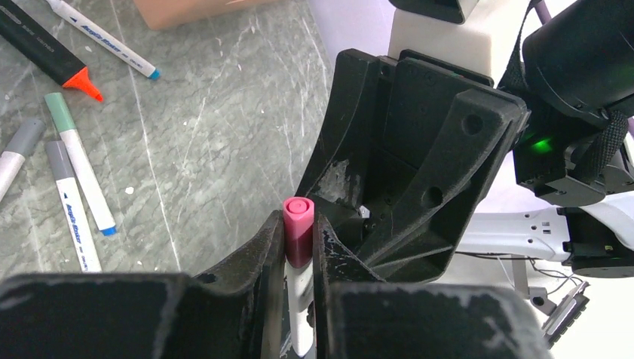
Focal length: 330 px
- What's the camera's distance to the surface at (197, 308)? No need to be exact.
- roughly 41 millimetres
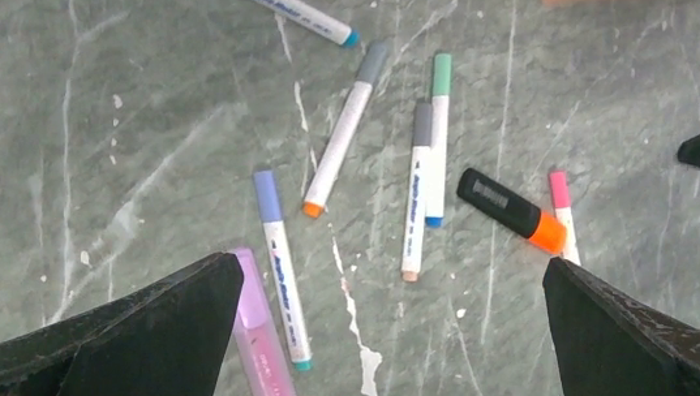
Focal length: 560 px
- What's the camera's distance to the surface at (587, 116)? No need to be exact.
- roughly 475 millimetres
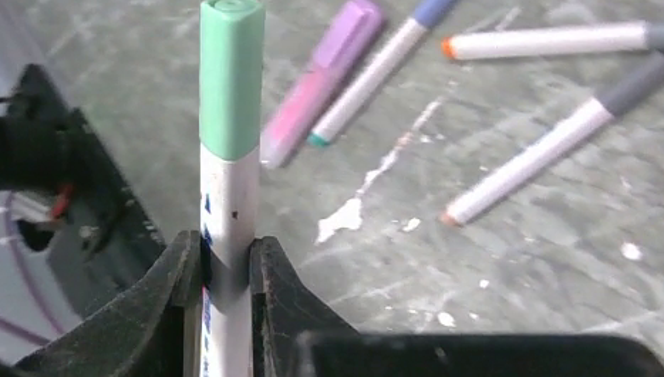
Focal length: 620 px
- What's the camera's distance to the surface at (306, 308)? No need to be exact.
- roughly 97 millimetres
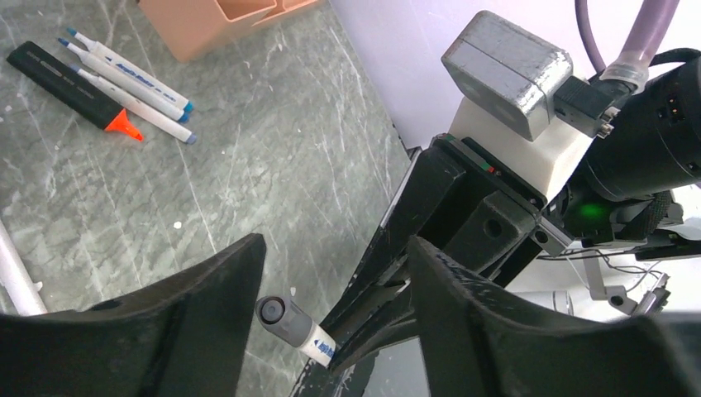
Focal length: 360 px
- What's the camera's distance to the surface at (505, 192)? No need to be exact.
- roughly 154 millimetres
